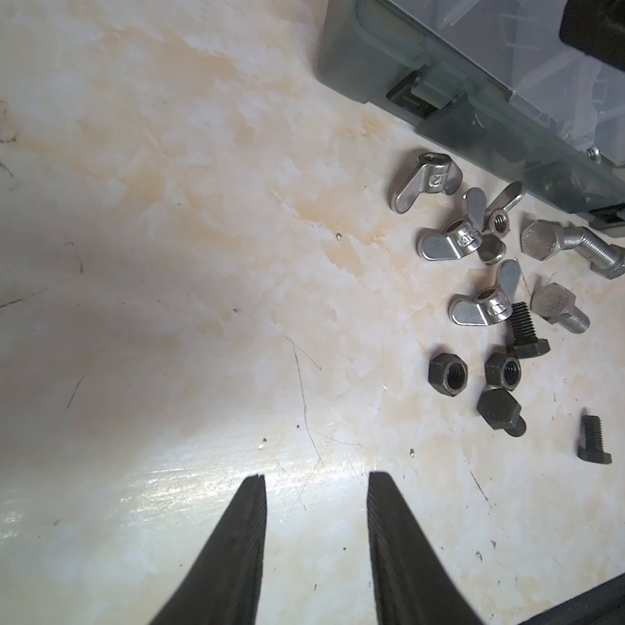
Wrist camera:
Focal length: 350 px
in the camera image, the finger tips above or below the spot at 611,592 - Above
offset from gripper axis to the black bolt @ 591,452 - Right by 8.3 inches / down by 4.9 inches
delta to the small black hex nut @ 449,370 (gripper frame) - Right by 3.2 inches / down by 1.5 inches / forward by 4.1 inches
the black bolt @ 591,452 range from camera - 10.3 inches
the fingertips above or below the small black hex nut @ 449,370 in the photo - Below
